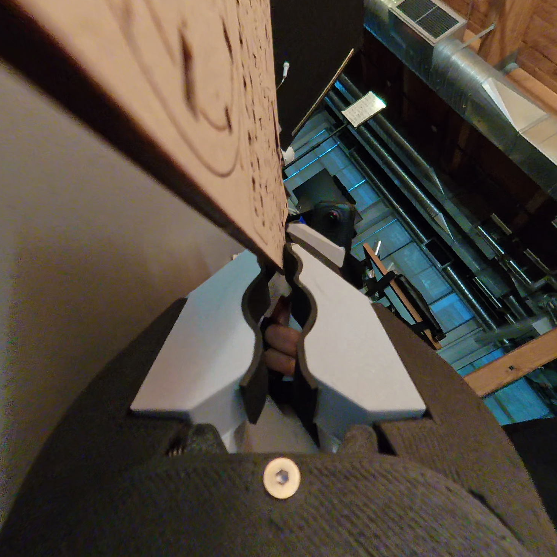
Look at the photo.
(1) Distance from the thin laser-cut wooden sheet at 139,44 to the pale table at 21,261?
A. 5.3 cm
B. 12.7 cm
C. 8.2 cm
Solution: B
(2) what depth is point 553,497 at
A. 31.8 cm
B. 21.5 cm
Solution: B
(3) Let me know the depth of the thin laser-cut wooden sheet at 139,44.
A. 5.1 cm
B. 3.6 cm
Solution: B
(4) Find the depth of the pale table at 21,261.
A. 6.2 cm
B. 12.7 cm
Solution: B
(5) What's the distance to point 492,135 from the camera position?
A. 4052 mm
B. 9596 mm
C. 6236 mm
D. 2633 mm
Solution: D
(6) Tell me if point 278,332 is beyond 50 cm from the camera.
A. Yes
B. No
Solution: B
